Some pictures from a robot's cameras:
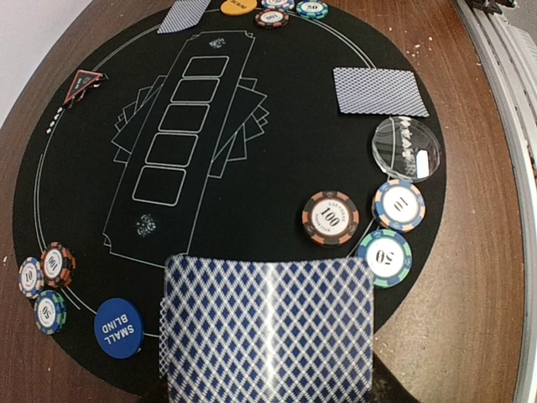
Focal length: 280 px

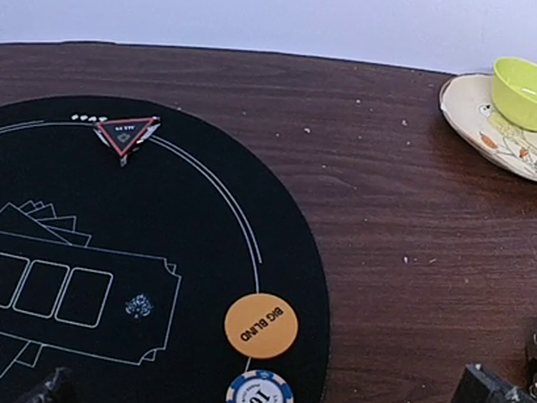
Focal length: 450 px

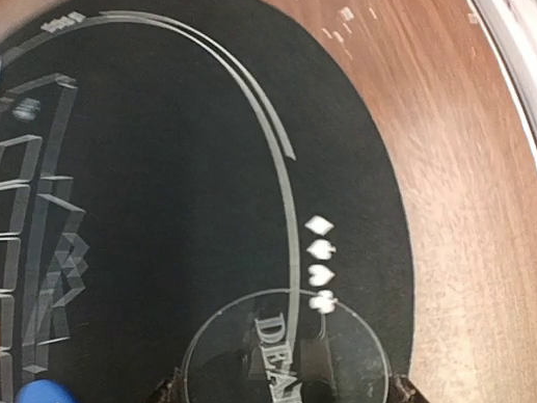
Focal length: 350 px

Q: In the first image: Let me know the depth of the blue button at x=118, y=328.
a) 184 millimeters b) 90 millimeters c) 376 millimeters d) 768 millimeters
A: a
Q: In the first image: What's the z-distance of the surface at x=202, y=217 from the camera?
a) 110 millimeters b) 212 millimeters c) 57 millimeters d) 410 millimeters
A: b
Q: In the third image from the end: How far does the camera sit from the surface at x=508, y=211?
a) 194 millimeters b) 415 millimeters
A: a
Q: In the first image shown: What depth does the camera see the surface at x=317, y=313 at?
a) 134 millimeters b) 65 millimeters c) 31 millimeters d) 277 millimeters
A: b
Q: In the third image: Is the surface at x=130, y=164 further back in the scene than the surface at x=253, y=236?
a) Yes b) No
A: a
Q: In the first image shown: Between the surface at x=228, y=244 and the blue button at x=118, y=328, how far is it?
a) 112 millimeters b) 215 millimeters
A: a
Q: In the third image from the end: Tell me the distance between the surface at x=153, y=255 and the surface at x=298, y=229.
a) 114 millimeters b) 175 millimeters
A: a
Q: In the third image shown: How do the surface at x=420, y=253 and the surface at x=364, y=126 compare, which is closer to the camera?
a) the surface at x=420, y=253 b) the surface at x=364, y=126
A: a
